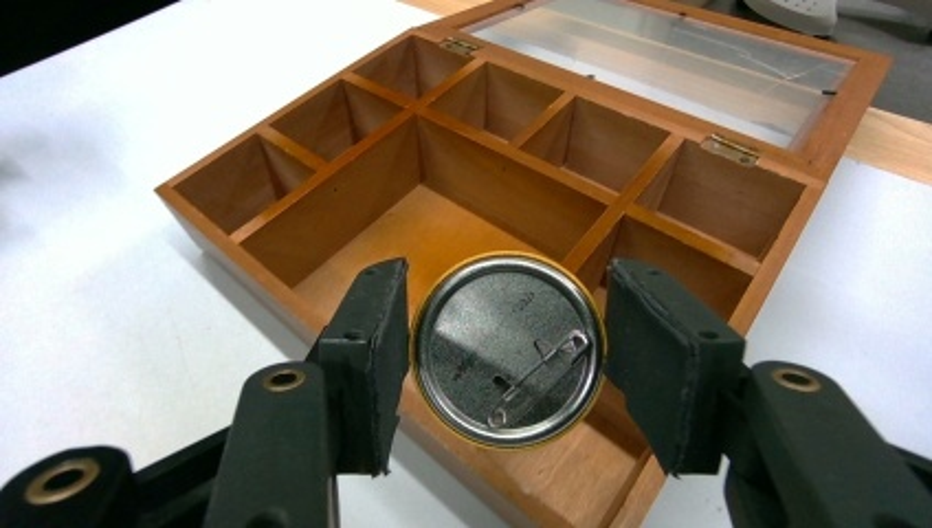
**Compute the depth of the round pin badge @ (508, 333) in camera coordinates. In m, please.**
It's 0.092 m away.

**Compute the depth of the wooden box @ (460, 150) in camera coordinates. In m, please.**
It's 0.257 m away.

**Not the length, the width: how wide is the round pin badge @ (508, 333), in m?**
I'd put it at 0.037 m.

